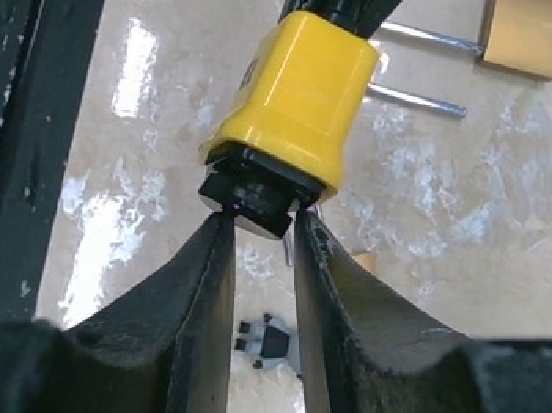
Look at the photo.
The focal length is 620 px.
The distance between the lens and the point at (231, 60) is 364 mm.
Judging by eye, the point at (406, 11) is 374 mm from the camera.
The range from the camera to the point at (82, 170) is 352 mm.
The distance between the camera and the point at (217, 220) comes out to 133 mm.
